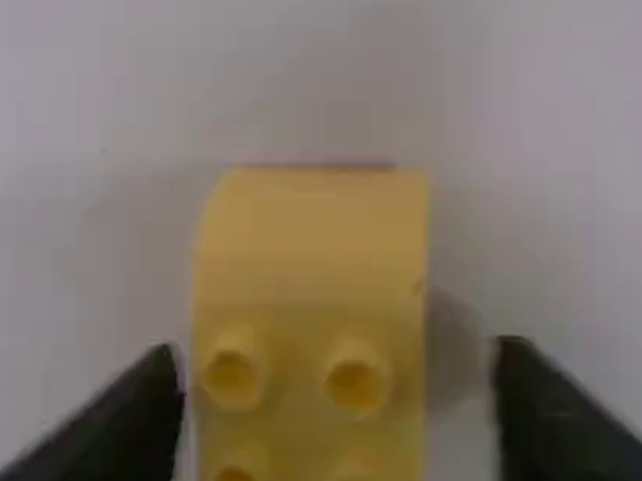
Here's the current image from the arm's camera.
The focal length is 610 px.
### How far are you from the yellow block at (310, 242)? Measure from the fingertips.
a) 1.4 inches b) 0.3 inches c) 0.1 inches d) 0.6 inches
a) 1.4 inches

